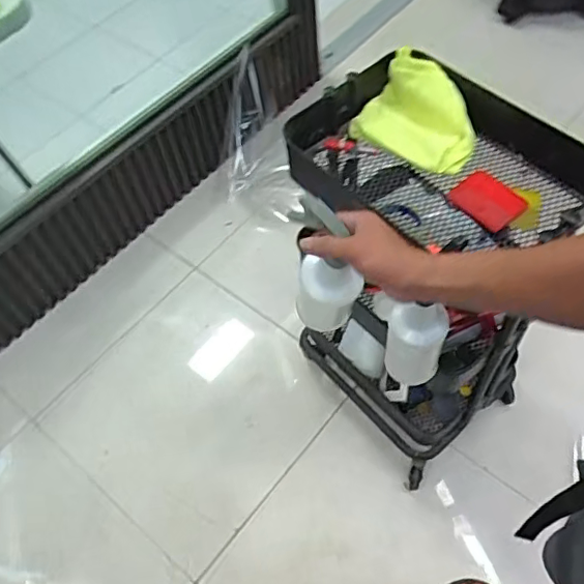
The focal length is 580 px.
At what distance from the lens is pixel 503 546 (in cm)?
129.0

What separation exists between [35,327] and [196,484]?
2.302 feet

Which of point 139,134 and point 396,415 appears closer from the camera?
point 396,415

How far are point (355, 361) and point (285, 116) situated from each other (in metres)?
0.965

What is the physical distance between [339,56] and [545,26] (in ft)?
2.207

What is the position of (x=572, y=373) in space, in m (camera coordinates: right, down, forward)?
(0.642, 0.186, 1.340)

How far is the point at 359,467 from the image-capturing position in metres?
1.358

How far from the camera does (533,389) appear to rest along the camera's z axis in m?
1.349

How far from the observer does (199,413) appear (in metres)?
1.462

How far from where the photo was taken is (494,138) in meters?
0.921

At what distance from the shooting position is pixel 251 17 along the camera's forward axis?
1.742 m

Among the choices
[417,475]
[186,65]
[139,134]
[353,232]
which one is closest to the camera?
[353,232]

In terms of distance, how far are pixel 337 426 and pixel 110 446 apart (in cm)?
55.2

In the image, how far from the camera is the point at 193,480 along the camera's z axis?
1.386 meters

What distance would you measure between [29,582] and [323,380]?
2.699 feet

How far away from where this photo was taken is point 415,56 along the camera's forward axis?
0.919 metres

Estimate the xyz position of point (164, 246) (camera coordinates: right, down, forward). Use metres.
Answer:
(-0.408, -0.144, 1.863)

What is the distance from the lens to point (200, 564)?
1.283m

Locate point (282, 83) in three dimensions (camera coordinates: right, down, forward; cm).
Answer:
(-3.0, -64.5, 180.8)

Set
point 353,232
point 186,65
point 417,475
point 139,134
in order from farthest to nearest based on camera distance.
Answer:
point 186,65 → point 139,134 → point 417,475 → point 353,232

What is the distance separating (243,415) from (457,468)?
0.526m

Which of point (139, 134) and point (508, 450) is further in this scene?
point (139, 134)

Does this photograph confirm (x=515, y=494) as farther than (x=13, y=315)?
No
